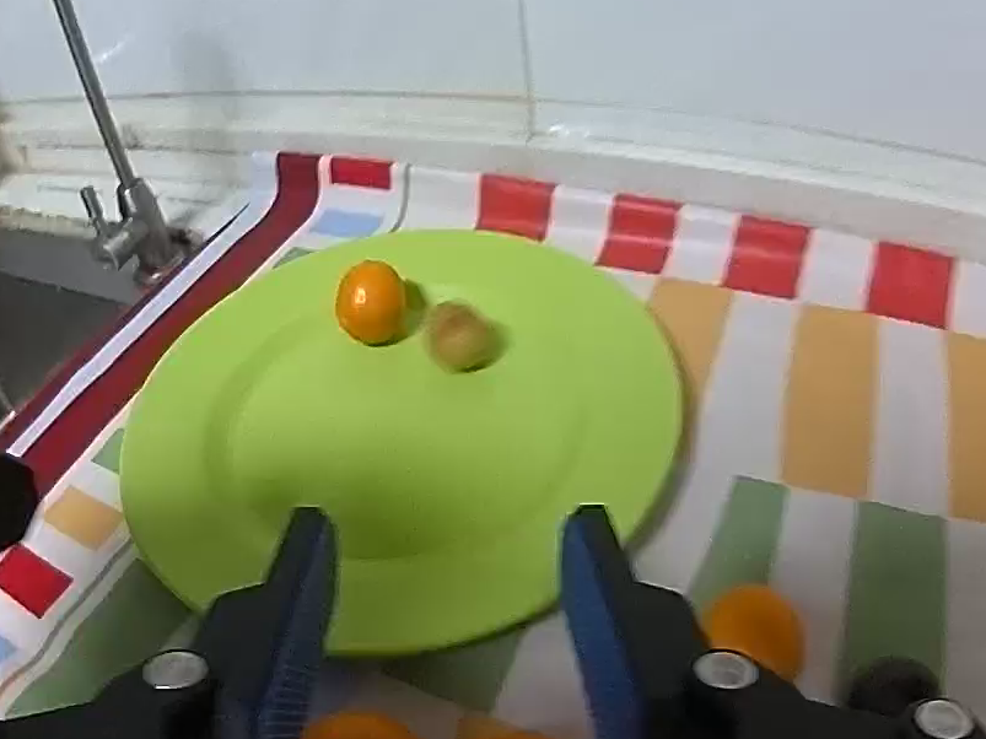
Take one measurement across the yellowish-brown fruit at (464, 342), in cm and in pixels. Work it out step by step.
Actual span ≈ 3.6 cm
Edges: (426, 313), (493, 364)
Apparent span = √((493 − 426)² + (364 − 313)²) = 84 px
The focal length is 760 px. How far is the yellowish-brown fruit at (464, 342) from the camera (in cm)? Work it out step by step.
Distance = focal length × actual span / apparent span = 760 × 3.6 / 84 = 32.6 cm
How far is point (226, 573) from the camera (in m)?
0.237
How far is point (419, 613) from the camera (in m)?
0.218
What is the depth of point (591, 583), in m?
0.098
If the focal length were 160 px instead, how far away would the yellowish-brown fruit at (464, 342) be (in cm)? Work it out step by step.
Distance = focal length × actual span / apparent span = 160 × 3.6 / 84 = 6.9 cm
